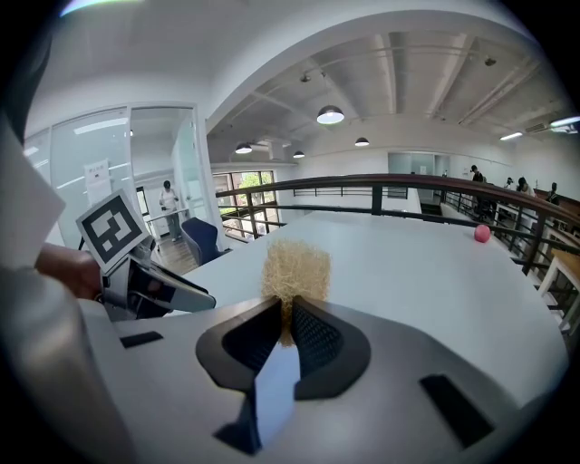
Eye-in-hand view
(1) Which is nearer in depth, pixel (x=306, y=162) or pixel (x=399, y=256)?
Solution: Pixel (x=399, y=256)
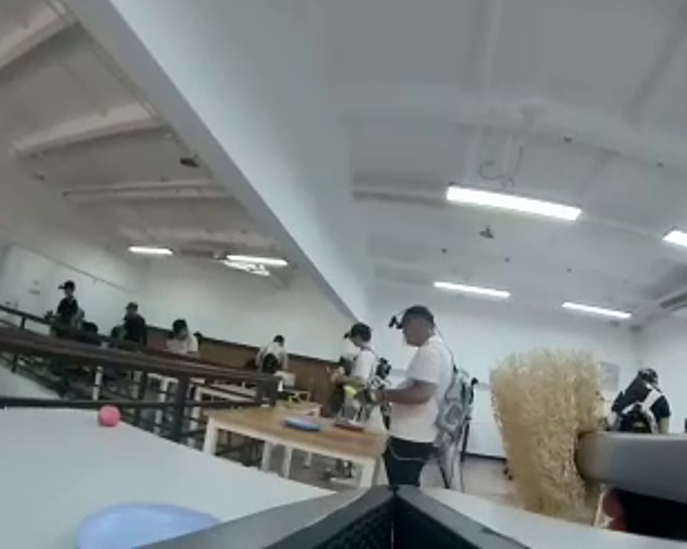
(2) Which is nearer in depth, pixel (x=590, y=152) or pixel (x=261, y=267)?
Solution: Pixel (x=590, y=152)
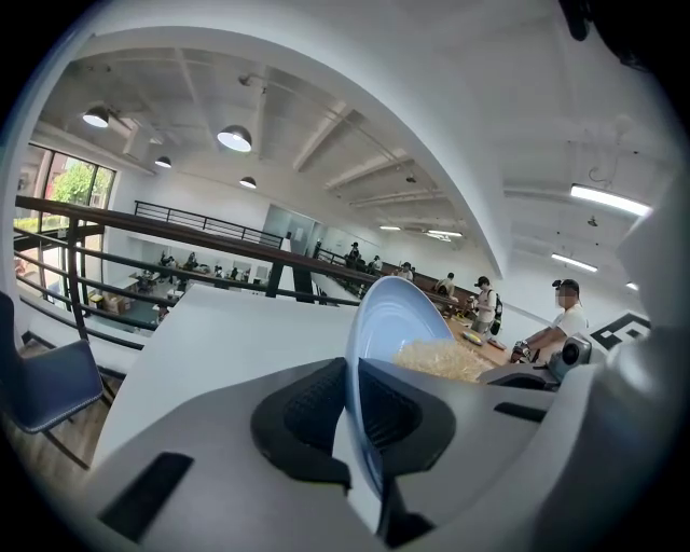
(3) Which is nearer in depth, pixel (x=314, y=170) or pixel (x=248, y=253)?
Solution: Pixel (x=248, y=253)
